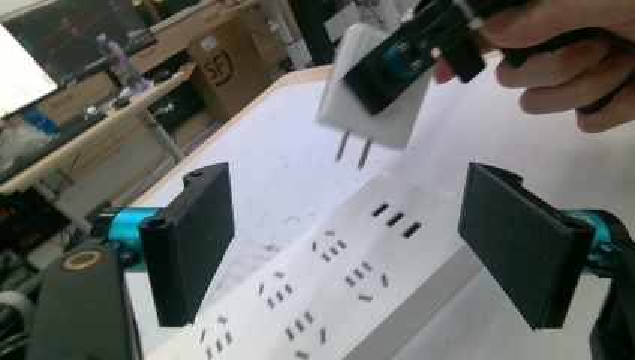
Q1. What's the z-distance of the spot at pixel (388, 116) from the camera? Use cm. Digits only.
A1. 15.5

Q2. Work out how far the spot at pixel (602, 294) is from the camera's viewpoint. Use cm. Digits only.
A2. 15.2

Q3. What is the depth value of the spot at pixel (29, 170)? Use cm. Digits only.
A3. 114.1

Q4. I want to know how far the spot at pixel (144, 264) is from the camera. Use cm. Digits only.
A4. 7.5

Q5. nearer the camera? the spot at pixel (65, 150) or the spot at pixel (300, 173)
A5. spot at pixel (300, 173)

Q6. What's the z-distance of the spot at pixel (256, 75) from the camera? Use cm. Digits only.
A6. 272.9

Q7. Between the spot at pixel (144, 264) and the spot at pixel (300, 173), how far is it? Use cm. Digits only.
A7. 26.8

